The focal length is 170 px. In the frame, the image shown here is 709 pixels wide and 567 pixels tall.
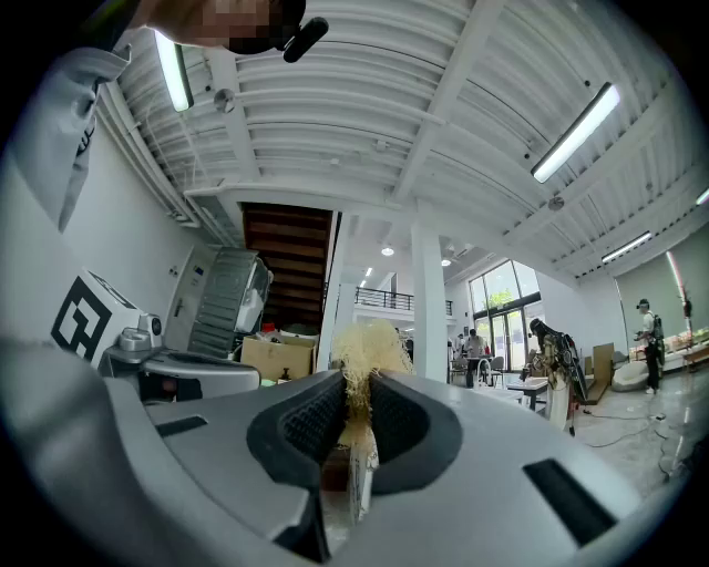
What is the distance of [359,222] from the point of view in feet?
9.461

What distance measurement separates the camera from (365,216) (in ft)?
6.767

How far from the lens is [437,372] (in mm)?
1317

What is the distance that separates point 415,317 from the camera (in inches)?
66.08

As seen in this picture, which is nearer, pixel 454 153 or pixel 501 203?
pixel 454 153

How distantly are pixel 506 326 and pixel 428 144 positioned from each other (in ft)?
17.471

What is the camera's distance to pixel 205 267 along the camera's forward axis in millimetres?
2920

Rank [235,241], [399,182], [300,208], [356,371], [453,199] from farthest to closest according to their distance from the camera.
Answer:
1. [235,241]
2. [300,208]
3. [453,199]
4. [399,182]
5. [356,371]

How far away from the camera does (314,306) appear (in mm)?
3230

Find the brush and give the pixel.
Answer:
[371, 349]

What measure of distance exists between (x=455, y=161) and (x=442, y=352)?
79.37 inches

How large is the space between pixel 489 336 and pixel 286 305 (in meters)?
5.805

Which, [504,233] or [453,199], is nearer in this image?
[453,199]

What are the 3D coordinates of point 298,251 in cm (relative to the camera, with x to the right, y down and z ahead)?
(-95.9, -55.9, 255.1)

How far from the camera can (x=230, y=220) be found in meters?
2.189

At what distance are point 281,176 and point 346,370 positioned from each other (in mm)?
2380

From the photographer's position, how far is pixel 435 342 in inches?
55.50

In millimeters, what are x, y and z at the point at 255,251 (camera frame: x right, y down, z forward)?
(-1176, -400, 1708)
